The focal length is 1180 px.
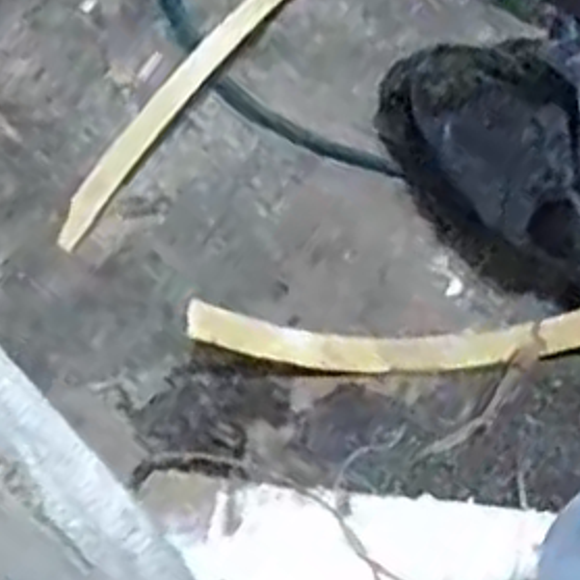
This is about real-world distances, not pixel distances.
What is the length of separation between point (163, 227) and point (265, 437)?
157mm

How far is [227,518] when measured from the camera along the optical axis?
2.036 ft

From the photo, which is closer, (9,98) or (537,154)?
(537,154)

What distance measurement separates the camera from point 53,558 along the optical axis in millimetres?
203

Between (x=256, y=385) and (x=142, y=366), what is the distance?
0.218ft

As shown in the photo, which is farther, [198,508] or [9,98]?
[9,98]

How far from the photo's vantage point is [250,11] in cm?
79.5

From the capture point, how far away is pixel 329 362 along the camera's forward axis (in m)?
0.65

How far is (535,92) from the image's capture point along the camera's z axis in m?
0.62

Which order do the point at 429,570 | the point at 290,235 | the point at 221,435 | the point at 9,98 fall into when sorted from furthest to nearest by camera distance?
the point at 9,98, the point at 290,235, the point at 221,435, the point at 429,570

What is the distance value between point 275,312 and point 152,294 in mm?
73

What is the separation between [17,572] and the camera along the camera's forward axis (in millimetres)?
202

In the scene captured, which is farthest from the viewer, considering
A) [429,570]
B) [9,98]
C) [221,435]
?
[9,98]

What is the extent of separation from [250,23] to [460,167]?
211 mm

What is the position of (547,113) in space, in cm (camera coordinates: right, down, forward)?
(13.5, -9.3, 61.4)

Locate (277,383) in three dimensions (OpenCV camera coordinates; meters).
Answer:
(-0.007, 0.052, 0.663)

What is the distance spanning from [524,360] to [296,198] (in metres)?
0.18

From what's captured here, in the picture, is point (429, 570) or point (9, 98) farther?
point (9, 98)

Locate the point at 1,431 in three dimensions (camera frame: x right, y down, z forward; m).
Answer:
(-0.050, 0.025, 0.213)

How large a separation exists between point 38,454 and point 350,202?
525 mm

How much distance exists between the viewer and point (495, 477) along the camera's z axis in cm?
62.1

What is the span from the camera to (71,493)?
211 mm

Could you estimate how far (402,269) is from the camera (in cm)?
70.3
